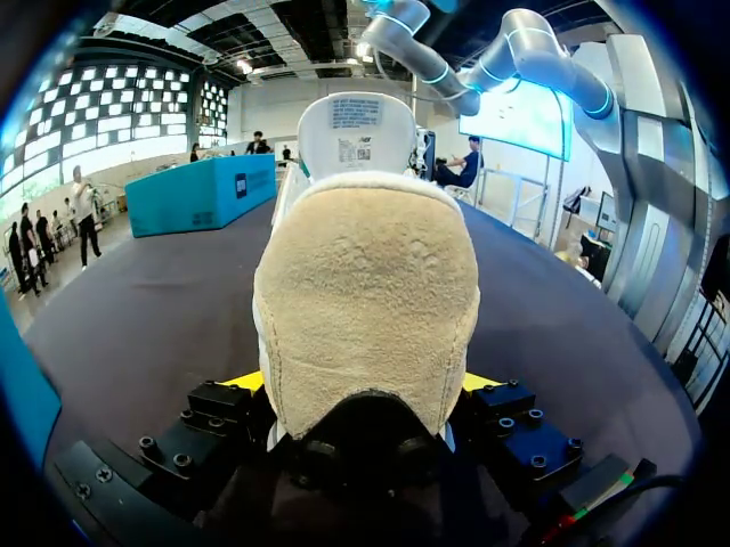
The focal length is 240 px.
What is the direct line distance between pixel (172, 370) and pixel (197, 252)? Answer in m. 0.240
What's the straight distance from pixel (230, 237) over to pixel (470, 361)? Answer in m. 0.384
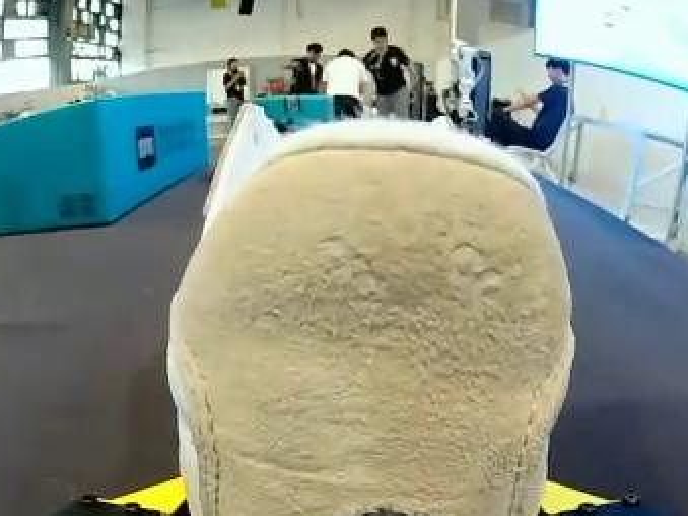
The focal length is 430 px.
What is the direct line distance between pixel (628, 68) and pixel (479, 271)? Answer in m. 2.117
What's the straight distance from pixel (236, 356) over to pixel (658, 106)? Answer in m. 3.733
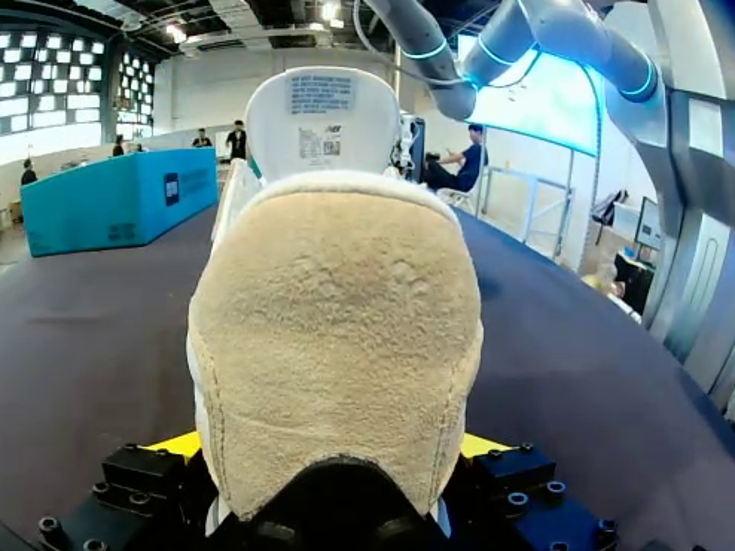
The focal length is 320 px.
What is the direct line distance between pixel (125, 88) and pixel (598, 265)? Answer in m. 7.983
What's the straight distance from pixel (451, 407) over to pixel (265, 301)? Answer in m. 0.044
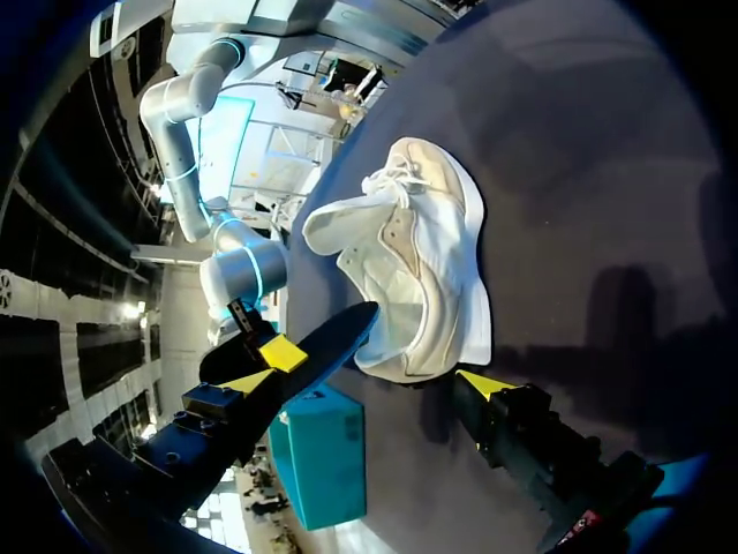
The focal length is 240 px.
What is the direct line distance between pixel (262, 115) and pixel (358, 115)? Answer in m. 1.705
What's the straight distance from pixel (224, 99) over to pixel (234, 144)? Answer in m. 0.490
